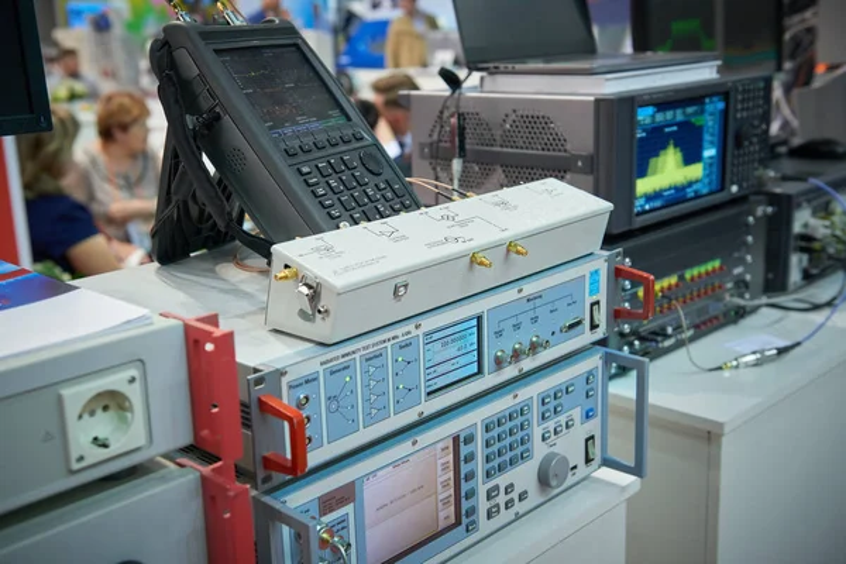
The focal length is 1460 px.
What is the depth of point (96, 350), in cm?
129.6
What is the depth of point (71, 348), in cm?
128.4
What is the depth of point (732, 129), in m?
2.208
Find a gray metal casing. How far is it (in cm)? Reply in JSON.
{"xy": [584, 141], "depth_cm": 197.2}
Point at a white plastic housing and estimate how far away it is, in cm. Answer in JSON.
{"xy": [429, 258], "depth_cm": 148.0}
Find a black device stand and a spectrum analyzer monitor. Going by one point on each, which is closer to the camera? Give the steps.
Black device stand: at (189, 182), depth ≈ 166.5 cm
Spectrum analyzer monitor: at (678, 151), depth ≈ 212.0 cm
Compare the depths: 166.5 < 212.0
Answer: black device stand
